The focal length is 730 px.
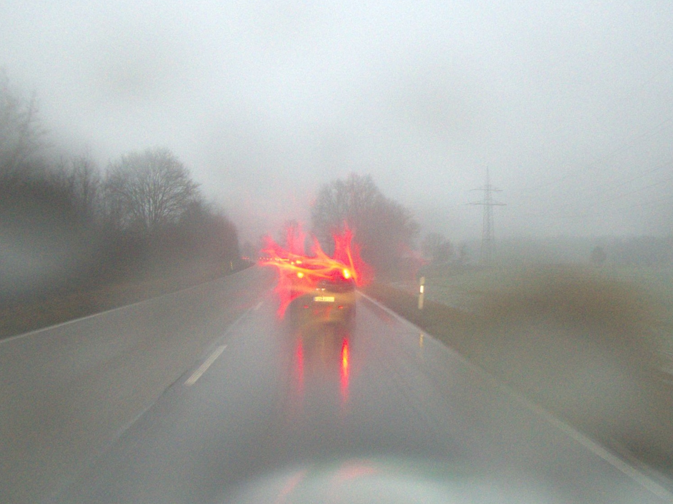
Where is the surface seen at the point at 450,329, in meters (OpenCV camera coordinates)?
(2.41, 1.57, 15.51)

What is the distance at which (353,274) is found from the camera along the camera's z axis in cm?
1755

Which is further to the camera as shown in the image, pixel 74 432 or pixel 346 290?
pixel 346 290

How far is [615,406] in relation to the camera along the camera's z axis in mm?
7228

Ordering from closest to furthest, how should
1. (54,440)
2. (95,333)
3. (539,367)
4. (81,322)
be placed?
(54,440), (539,367), (95,333), (81,322)

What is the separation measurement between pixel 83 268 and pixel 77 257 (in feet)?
8.32

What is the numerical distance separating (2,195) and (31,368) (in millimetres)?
19544

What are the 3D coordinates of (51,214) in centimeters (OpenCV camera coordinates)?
(-1464, -181, 3749)

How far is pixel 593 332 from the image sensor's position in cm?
4305

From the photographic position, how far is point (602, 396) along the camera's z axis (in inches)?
306

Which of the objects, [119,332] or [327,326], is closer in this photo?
[119,332]

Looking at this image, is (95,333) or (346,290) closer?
(95,333)

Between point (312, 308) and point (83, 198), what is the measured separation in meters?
31.3

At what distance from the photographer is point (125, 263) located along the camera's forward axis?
41.0m

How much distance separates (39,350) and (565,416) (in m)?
8.26

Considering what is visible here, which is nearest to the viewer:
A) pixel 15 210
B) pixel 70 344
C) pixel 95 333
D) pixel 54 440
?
pixel 54 440

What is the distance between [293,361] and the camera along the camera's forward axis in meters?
17.4

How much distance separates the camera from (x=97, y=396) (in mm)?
8190

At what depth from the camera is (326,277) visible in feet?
57.5

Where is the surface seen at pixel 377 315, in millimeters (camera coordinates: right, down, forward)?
(985, 1461, 17499)

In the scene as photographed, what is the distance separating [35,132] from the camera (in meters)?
29.8

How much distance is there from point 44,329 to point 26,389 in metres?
7.12

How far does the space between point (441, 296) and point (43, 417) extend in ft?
49.2
